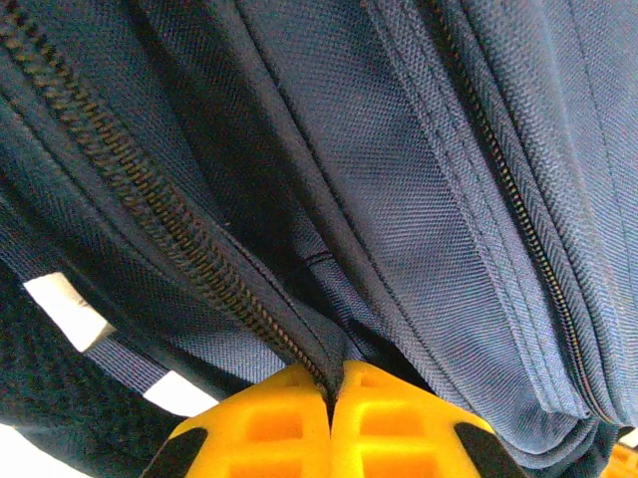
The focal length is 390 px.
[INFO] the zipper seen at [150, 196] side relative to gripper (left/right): left
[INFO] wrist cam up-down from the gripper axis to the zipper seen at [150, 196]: up by 5cm
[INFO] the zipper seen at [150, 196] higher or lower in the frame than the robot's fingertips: higher
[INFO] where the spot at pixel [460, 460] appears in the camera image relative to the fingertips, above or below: below
